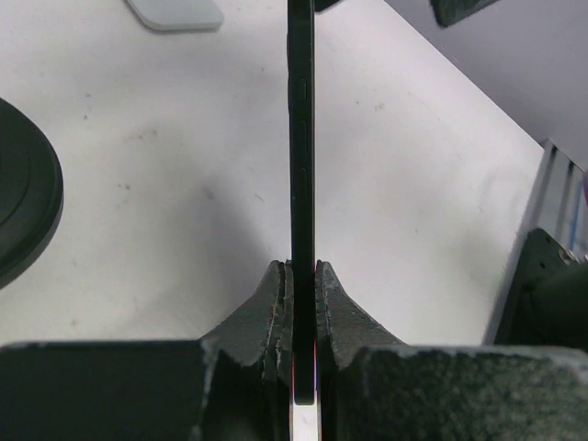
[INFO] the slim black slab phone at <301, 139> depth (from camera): 0.12 m
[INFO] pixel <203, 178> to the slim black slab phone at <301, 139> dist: 0.12 m
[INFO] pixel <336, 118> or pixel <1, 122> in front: pixel <1, 122>
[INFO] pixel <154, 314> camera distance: 0.18 m
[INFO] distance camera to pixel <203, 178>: 0.23 m
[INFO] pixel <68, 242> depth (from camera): 0.18 m
